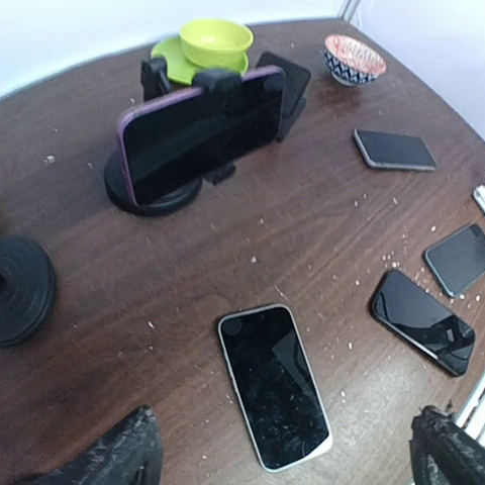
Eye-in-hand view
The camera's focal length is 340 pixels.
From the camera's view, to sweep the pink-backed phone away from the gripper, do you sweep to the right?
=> no
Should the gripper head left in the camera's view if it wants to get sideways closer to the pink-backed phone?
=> yes
